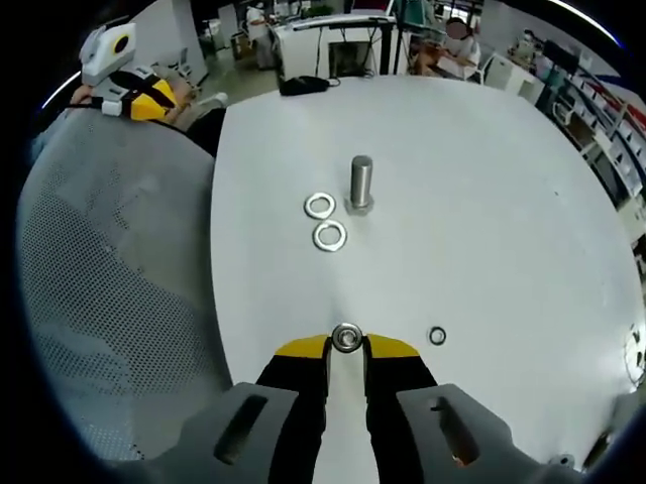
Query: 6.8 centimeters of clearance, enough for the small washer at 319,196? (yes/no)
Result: Yes.
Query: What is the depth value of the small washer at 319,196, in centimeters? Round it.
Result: 24
